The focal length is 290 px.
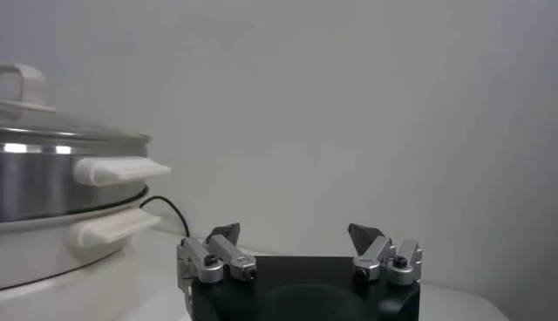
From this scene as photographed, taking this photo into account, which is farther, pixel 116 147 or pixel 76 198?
pixel 116 147

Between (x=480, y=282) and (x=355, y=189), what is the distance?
0.270 m

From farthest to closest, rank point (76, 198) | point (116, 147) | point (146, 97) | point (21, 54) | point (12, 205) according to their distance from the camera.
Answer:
point (21, 54), point (146, 97), point (116, 147), point (76, 198), point (12, 205)

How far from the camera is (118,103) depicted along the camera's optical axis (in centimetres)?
66.5

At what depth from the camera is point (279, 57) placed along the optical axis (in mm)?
570

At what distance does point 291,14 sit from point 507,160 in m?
0.470

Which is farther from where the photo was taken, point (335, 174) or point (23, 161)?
point (335, 174)

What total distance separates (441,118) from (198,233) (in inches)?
21.20

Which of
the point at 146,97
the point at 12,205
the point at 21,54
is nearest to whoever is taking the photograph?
the point at 12,205

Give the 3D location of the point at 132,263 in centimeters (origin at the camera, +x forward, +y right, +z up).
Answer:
(34.9, -18.5, -12.6)

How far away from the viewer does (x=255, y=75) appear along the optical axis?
1.919ft

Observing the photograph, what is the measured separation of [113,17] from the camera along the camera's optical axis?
0.653m

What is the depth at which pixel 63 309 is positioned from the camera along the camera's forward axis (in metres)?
0.263

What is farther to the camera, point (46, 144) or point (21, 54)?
point (21, 54)

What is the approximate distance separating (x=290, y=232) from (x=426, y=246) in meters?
0.256

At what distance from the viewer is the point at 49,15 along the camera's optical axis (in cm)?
69.2

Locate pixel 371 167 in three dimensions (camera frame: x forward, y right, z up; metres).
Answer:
(0.538, 0.169, -0.012)

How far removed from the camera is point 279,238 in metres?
0.589

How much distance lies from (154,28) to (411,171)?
61.8 cm

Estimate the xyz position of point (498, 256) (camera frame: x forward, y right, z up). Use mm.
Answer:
(493, 377, -164)

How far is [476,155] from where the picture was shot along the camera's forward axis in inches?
19.35

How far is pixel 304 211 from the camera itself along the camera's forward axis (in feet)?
1.884

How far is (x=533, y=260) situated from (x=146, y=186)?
63.1cm
